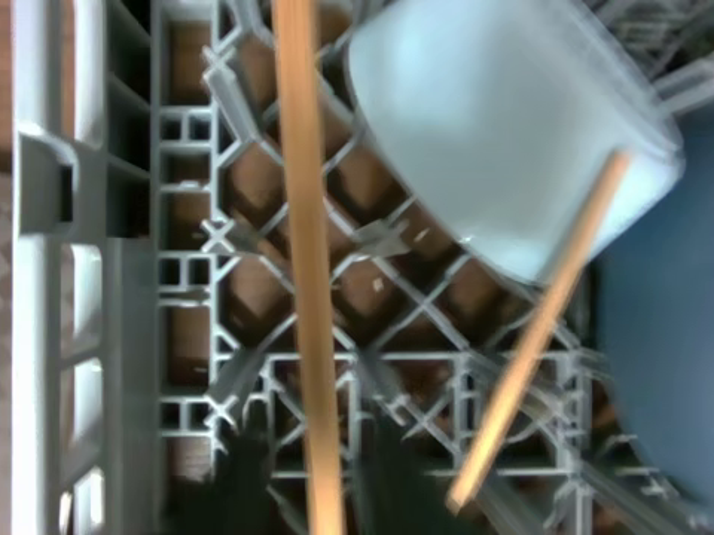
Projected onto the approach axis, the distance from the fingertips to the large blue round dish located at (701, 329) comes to 6.4 cm.
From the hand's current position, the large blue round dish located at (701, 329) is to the right.
